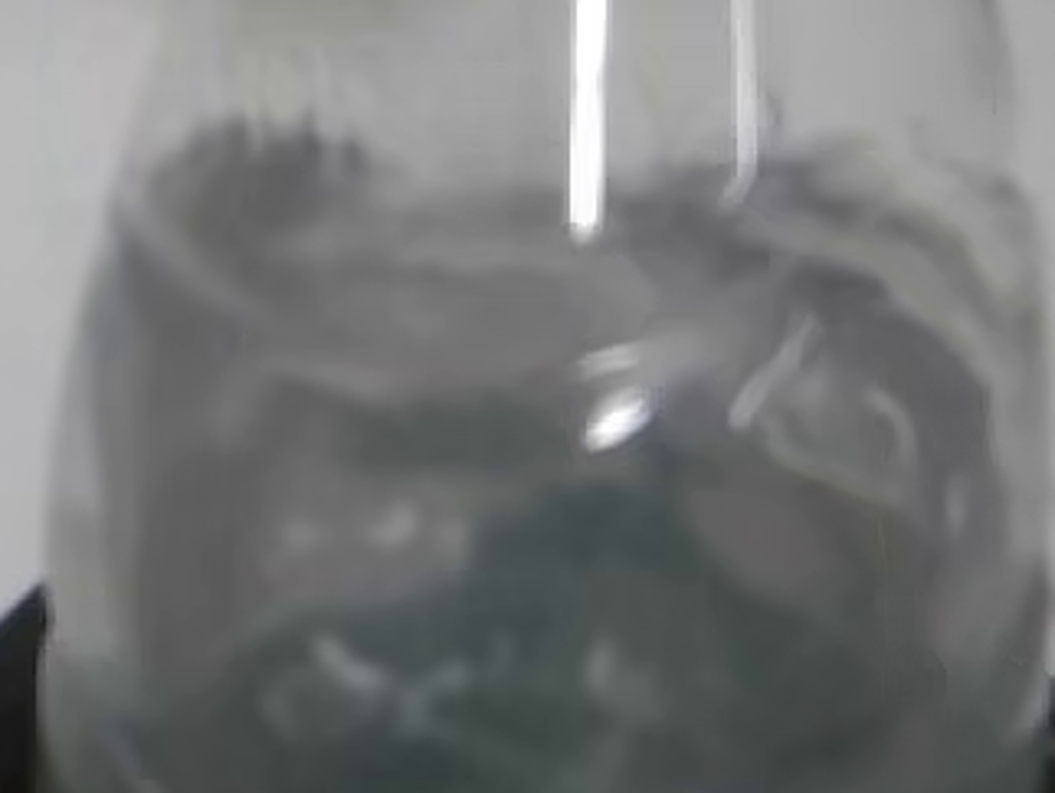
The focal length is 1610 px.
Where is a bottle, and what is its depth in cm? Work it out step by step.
Pixel: (581, 267)
Edge pixels: (90, 308), (1036, 308)
Apparent span = 1036 - 90 = 946 px
Real span ≈ 14.6 cm
Depth = focal length · real span / apparent span = 1610 · 14.6 / 946 = 24.8 cm
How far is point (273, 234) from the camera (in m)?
0.24
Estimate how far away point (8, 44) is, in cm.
24.4
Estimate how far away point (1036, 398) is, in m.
0.25
